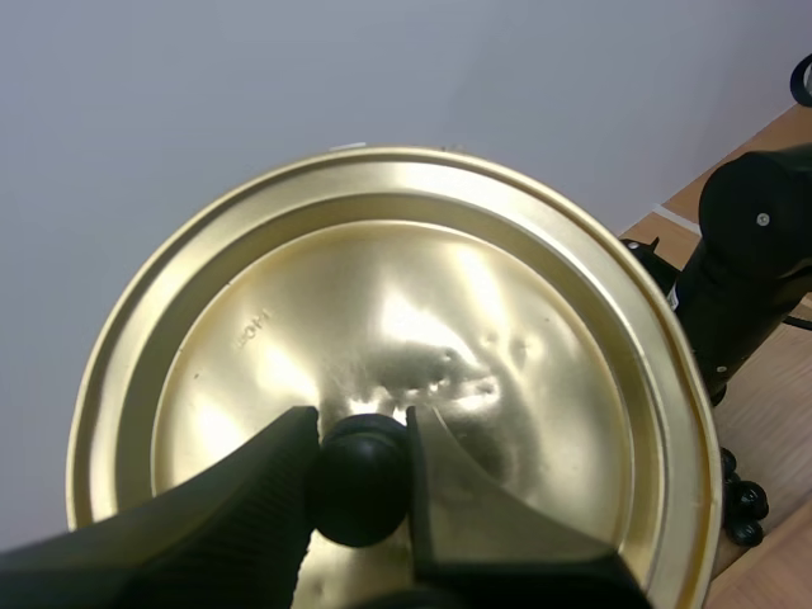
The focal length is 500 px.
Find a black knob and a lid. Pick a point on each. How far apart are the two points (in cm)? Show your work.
Black knob: at (359, 476), depth ≈ 11.0 cm
Lid: at (362, 279), depth ≈ 14.5 cm
Offset across the image ≈ 4.6 cm
Depth offset = 14.5 − 11.0 = 3.5 cm
Total distance = √(offset across the image² + depth offset²) = √(4.6² + 3.5²) = 5.8 cm
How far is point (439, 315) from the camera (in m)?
0.143
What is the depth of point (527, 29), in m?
0.375
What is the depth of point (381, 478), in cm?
10.9
